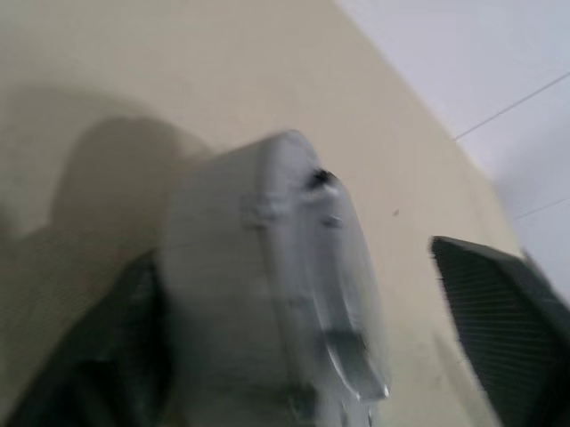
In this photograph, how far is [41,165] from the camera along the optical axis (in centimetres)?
9.6

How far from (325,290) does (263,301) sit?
1.3 centimetres

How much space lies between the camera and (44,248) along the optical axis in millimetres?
87

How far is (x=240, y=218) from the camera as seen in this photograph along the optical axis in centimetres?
6.7

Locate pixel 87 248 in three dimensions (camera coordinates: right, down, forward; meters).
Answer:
(-0.054, 0.009, 0.094)

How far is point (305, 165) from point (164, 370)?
55 millimetres

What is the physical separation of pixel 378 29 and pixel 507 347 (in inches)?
19.90

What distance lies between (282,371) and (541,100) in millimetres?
716

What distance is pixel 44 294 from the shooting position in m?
0.08

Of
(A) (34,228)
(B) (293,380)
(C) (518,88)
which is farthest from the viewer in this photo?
(C) (518,88)

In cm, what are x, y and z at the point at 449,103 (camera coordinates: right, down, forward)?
(27.5, -19.2, 57.9)

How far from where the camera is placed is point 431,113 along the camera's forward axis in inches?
23.59

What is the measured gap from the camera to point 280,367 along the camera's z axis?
0.201ft

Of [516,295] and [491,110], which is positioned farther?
[491,110]

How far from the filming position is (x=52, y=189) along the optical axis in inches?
3.74

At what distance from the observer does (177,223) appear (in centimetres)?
7.4

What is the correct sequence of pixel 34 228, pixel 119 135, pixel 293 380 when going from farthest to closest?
pixel 119 135, pixel 34 228, pixel 293 380

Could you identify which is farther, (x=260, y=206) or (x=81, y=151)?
(x=81, y=151)

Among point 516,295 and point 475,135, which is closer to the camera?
point 516,295

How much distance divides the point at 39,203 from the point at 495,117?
696 mm

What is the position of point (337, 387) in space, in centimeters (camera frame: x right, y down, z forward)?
(1.0, 3.3, 6.7)

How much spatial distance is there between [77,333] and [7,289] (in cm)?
3.3

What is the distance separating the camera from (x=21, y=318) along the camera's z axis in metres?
0.08
